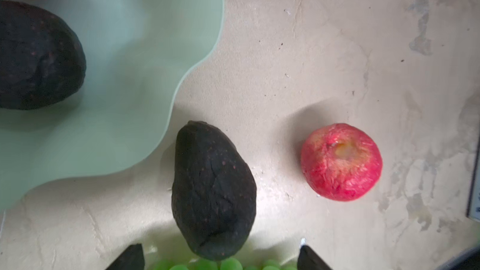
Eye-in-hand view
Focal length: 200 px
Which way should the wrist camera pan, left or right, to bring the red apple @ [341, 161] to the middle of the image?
right
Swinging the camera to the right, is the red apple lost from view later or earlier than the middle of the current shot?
later
